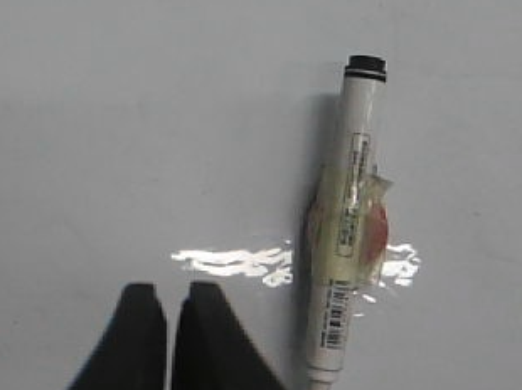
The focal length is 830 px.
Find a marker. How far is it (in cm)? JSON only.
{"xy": [346, 224], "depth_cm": 29.4}
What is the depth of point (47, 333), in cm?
30.9
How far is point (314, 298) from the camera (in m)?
0.298
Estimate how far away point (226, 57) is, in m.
0.321
